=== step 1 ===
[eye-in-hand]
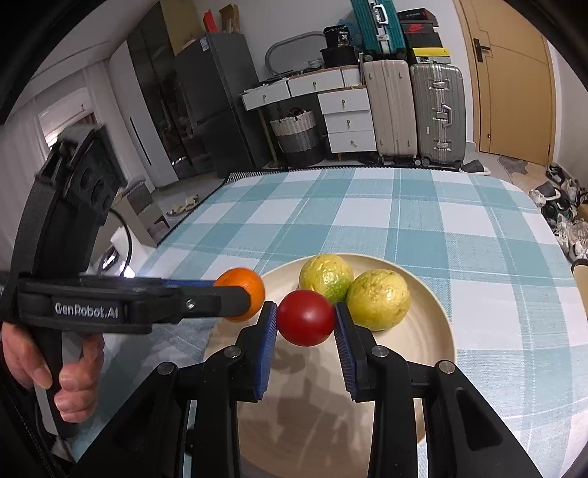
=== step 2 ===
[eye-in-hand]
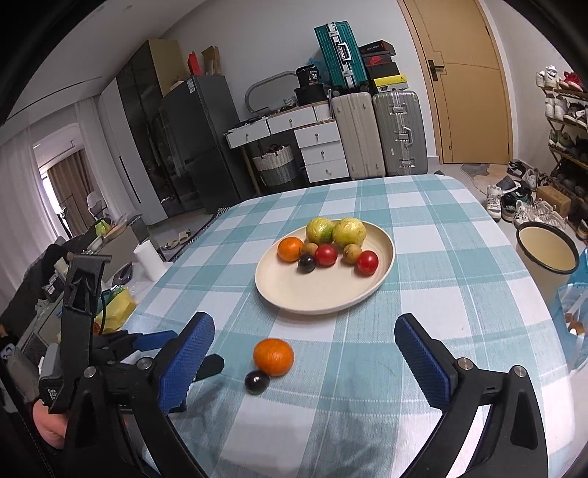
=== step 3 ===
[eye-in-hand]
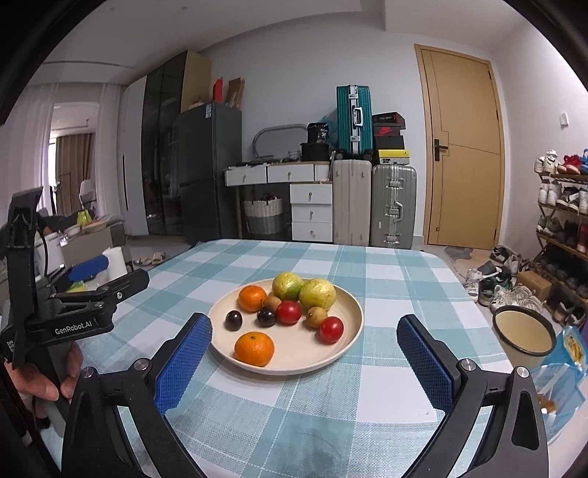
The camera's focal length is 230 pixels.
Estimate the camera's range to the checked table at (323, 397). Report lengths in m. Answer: 0.180
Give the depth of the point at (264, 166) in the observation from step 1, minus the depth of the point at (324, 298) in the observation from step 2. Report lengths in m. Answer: 1.651
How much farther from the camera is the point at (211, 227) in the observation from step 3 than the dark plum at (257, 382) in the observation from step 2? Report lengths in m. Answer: 1.873
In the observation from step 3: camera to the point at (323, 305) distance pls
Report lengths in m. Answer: 0.290
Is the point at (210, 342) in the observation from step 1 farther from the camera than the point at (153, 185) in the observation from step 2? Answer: no
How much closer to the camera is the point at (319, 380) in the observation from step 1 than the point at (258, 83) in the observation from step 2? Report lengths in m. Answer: 1.546
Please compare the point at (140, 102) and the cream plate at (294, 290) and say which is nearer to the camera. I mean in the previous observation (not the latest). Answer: cream plate at (294, 290)
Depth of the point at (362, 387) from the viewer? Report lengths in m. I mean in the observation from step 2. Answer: 0.173
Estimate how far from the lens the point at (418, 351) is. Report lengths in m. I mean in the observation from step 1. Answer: 0.146
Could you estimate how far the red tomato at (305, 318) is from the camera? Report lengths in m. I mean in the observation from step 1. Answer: 0.110
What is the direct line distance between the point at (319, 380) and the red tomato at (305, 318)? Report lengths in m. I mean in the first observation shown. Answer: 0.079
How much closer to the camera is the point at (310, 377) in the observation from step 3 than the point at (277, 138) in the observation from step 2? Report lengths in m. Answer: 1.835
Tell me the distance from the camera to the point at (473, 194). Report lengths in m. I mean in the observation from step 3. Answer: 1.757
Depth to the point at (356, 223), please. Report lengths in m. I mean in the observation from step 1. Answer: 0.292
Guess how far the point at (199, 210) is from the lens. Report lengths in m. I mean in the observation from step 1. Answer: 0.472
